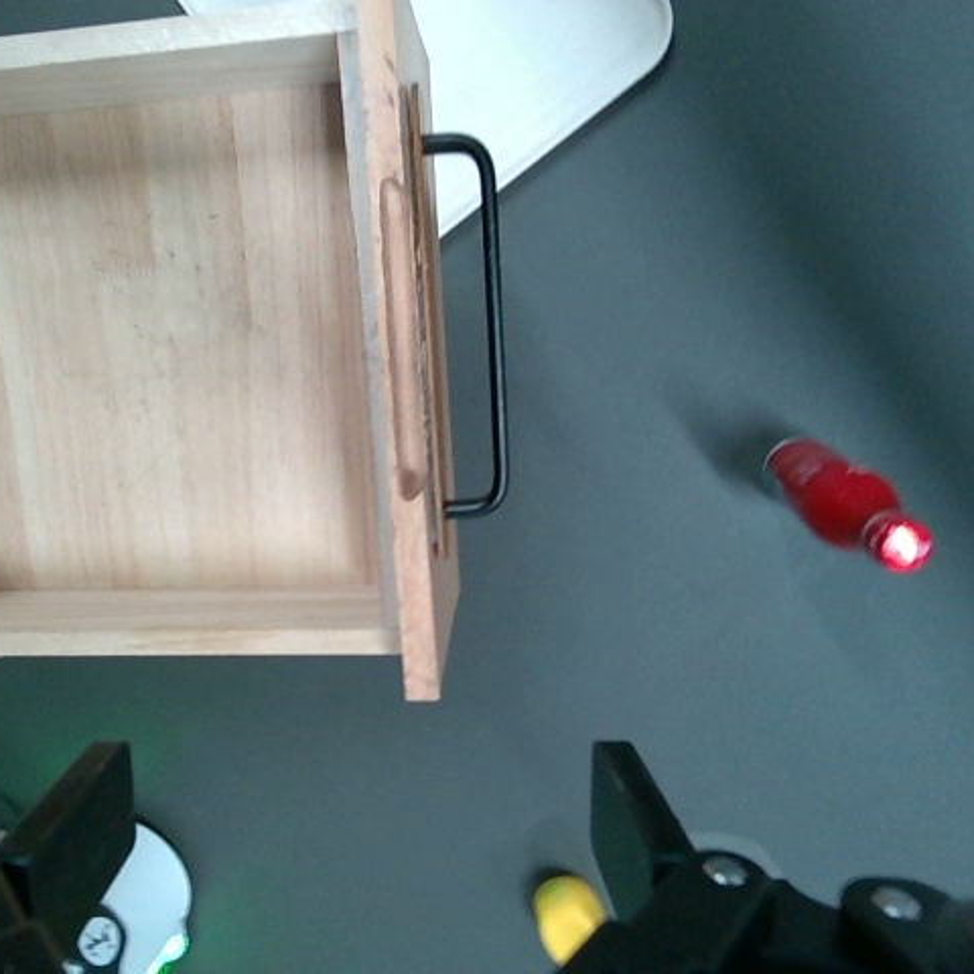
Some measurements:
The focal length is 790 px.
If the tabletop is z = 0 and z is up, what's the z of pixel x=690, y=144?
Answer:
0.00m
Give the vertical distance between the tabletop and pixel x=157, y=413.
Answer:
0.21m
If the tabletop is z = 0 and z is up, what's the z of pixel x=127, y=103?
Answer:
0.21m
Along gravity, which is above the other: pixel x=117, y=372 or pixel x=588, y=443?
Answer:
Pixel x=117, y=372
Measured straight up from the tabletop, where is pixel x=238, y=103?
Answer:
0.20m
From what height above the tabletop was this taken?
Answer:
0.62m
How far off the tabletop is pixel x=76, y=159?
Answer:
0.21m
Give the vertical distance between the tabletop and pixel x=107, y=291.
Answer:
0.21m
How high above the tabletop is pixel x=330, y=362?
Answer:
0.20m
